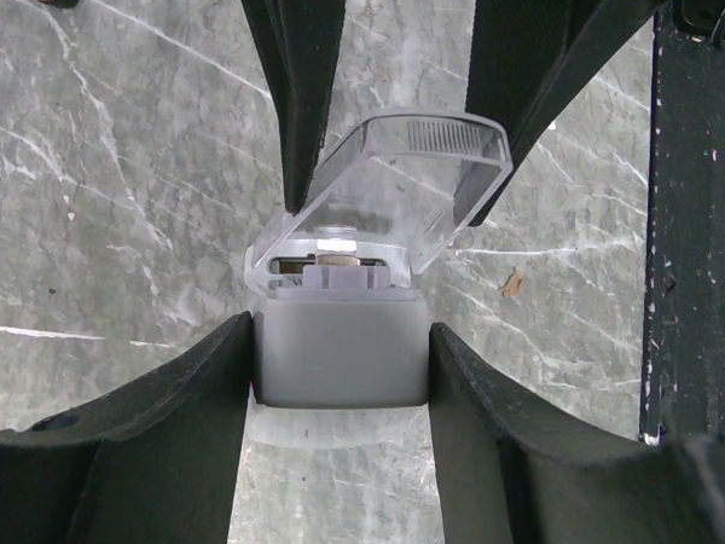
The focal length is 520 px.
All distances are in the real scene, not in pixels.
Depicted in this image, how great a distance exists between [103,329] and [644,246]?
1.121ft

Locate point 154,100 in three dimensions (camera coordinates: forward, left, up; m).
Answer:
(0.319, 0.128, 0.105)

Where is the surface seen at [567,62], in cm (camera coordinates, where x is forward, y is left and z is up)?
(12.4, -4.9, 5.0)

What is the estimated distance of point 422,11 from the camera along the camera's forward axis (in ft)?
1.133

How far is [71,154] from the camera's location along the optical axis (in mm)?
309

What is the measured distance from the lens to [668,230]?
344 millimetres

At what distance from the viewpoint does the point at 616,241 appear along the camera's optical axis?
1.115 ft

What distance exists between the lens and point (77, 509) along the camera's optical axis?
5.7cm

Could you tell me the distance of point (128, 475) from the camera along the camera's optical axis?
0.069m

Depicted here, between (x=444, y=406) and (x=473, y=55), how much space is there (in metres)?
0.112

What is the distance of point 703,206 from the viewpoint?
348 mm

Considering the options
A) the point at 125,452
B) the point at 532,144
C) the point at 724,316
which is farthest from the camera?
the point at 724,316

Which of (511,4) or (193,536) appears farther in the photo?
(511,4)

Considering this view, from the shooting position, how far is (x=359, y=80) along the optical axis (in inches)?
13.17

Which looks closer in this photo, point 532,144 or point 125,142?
point 532,144

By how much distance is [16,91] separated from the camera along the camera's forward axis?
0.310m

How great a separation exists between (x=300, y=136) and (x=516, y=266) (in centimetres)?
23.2

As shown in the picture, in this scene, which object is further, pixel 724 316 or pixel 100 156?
pixel 724 316

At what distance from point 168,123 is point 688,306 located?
35.1cm

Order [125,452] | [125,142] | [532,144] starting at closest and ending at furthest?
[125,452], [532,144], [125,142]

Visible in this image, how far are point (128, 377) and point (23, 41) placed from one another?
0.701 ft

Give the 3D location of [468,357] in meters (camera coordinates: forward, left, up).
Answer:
(0.114, -0.023, -0.019)

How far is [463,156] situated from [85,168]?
268mm
